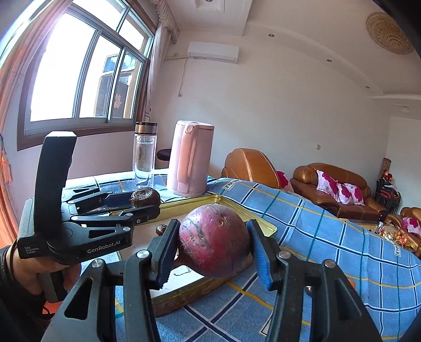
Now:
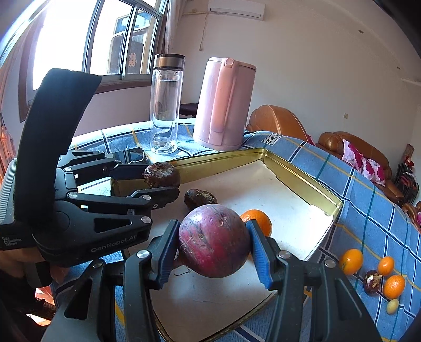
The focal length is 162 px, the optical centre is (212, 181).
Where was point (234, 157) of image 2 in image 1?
[193, 202]
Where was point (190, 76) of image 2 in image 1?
[170, 118]
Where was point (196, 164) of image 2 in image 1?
[167, 208]
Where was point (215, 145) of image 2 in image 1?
[183, 192]
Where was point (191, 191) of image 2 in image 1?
[161, 226]
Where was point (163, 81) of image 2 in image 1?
[141, 144]
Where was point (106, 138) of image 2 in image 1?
[98, 184]
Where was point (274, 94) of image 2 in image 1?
[247, 136]
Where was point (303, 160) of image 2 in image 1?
[254, 199]
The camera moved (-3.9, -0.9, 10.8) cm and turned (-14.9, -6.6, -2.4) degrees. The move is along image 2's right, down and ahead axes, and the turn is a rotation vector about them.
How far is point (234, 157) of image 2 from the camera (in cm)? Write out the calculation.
Match in image 1: (193, 202)
Lens distortion: small
With the camera's turn undone = (193, 202) rotated by (14.9, 6.6, 2.4) degrees = (212, 159)
Disparity in x = 212 − 234 = -22 px
Pixels from centre = 212 − 212 = 0 px
Depth = (focal length × move right − pixels from centre × move ahead) ÷ disparity = (162 × (-3.9) − 0 × 10.8) ÷ (-22) = (-631.8 − 0) ÷ (-22) = -631.8 ÷ (-22) = 28.7 cm
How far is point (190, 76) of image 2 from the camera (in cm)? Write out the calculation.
Match in image 1: (170, 118)
Lens distortion: too large to triangulate
Estimated depth ≈ 206.1 cm
